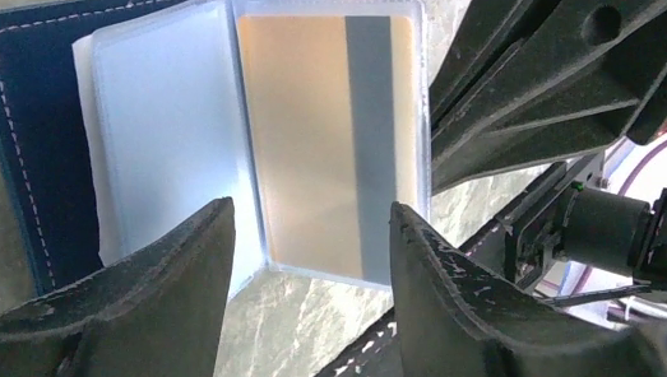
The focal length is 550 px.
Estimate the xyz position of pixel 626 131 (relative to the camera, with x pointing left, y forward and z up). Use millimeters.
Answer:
(-94, 175, 18)

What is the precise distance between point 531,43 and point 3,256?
0.468 feet

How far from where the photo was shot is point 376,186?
0.16m

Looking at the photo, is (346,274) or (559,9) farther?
(346,274)

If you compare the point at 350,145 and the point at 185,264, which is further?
the point at 350,145

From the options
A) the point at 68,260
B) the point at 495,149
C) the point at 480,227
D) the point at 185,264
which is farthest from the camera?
the point at 480,227

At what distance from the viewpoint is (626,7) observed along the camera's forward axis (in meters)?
0.12

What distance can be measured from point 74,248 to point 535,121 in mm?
130

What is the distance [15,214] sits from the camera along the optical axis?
138 millimetres

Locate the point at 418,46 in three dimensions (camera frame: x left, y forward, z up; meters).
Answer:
(-0.023, 0.144, 0.038)

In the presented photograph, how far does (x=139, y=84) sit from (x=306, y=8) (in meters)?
0.05

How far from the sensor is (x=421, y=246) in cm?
10.8

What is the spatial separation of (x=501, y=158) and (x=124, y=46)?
11.6 centimetres

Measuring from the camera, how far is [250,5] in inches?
6.38

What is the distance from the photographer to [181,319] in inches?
3.85

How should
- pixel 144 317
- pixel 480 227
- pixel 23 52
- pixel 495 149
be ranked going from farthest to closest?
pixel 480 227, pixel 495 149, pixel 23 52, pixel 144 317

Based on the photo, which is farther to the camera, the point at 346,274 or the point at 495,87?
the point at 346,274

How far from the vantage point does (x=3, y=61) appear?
12.4 cm

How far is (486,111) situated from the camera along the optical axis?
14.5cm

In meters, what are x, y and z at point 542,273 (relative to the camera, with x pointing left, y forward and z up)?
(-0.164, 0.436, -0.066)

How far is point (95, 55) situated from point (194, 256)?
0.160ft

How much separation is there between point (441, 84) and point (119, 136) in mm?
87

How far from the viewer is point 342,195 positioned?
0.556 ft
